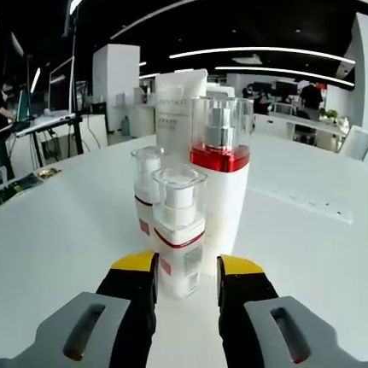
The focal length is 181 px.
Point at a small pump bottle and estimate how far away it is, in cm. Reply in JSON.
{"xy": [178, 232], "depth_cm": 9.8}
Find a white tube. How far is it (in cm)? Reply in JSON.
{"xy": [180, 106], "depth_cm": 13.4}
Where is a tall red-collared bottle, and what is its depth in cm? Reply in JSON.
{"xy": [218, 189], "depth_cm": 11.4}
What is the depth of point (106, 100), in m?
3.92
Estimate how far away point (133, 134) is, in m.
3.75
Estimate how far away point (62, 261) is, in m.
0.16
